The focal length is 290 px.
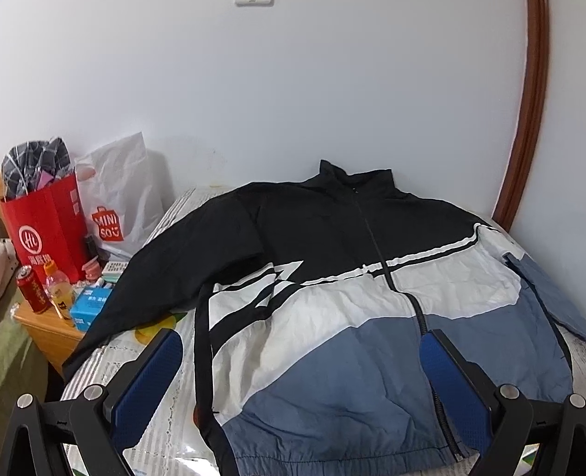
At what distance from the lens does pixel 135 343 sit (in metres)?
0.291

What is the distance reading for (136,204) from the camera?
626 mm

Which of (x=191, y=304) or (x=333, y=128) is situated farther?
(x=333, y=128)

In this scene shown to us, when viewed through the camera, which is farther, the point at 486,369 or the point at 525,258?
the point at 525,258

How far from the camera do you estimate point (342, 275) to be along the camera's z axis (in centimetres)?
43.3

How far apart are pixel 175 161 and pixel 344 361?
2.100 feet

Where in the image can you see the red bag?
[49, 225]

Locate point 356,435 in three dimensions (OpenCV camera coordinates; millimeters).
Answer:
(58, 183, 212)

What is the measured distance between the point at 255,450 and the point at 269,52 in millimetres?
709

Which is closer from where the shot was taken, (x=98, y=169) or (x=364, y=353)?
(x=364, y=353)

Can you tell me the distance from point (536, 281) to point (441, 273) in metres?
0.270

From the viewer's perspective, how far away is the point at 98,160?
1.712ft

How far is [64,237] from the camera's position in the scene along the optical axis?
1.736ft

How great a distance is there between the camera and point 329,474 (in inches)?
7.06

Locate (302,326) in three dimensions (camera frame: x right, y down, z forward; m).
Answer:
(0.010, 0.101, 0.313)

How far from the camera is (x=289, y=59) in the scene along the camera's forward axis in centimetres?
56.3

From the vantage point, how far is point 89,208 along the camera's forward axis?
23.04 inches

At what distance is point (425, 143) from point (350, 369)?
630 millimetres
